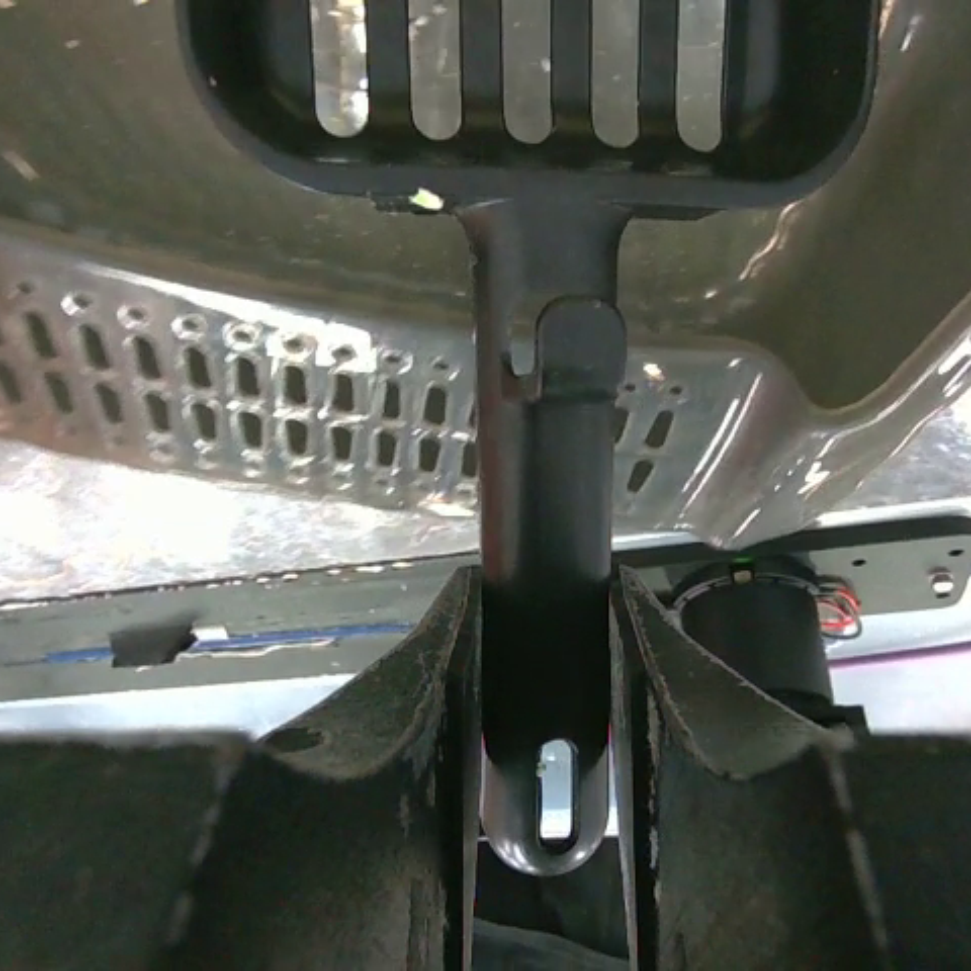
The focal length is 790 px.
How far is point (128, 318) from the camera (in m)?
0.157
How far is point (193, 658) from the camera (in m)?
0.462
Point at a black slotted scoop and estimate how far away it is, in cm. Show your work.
Location: (547, 207)
Edge pixels: (528, 144), (528, 870)
Apparent size = 870 − 144 = 726 px
Real size ≈ 11.4 cm
Depth = focal length × real size / apparent size = 790 × 11.4 / 726 = 12.4 cm
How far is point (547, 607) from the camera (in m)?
0.127
